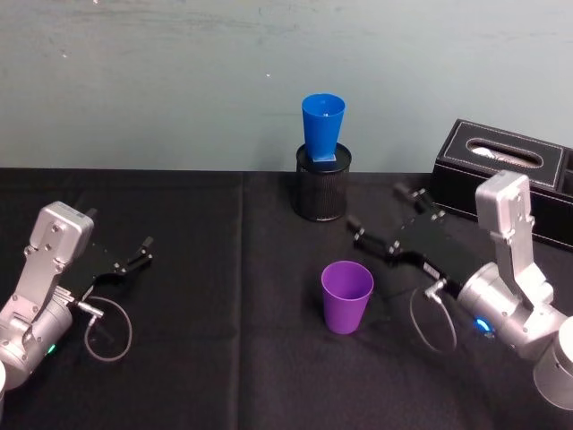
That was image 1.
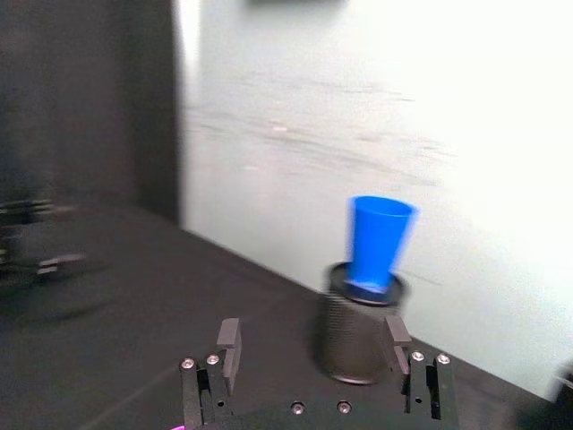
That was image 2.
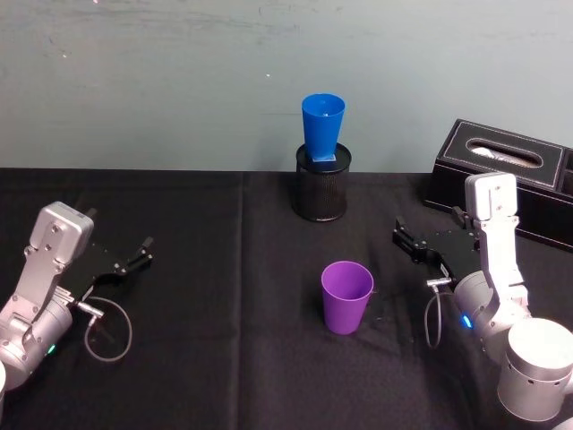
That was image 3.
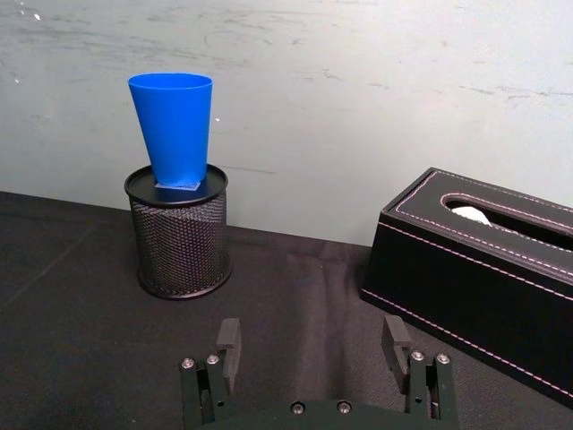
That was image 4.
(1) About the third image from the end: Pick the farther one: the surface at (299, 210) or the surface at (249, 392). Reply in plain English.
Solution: Between the surface at (299, 210) and the surface at (249, 392), the object deeper in the scene is the surface at (299, 210).
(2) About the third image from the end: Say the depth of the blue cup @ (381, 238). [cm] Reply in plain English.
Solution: The distance from the camera to the blue cup @ (381, 238) comes out to 33.4cm.
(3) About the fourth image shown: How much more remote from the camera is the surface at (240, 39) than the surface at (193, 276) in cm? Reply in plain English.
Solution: From the viewpoint, the surface at (240, 39) is farther than the surface at (193, 276) by approximately 25.2cm.
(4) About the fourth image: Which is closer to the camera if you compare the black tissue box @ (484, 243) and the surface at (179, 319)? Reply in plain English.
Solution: Comparing the black tissue box @ (484, 243) with the surface at (179, 319), the nearer to the camera is the black tissue box @ (484, 243).
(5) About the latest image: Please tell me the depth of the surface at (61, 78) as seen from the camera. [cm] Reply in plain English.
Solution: Measured from the camera, the surface at (61, 78) is 65.3cm away.
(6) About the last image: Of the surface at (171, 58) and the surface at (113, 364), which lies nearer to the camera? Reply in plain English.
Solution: Between the surface at (113, 364) and the surface at (171, 58), the nearer to the camera turns out to be the surface at (113, 364).
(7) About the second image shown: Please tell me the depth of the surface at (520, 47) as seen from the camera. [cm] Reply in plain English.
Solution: The camera is separated from the surface at (520, 47) by 51.7cm.
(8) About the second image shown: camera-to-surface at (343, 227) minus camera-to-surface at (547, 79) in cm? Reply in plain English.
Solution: Relative to the surface at (547, 79), the surface at (343, 227) is further back by 27.3cm.
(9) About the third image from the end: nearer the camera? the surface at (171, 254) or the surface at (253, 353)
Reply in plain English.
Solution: Of the surface at (171, 254) and the surface at (253, 353), the shallower in depth is the surface at (253, 353).
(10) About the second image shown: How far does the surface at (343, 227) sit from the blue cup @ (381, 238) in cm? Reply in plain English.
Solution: The actual distance between the blue cup @ (381, 238) and the surface at (343, 227) is close to 44.6cm.
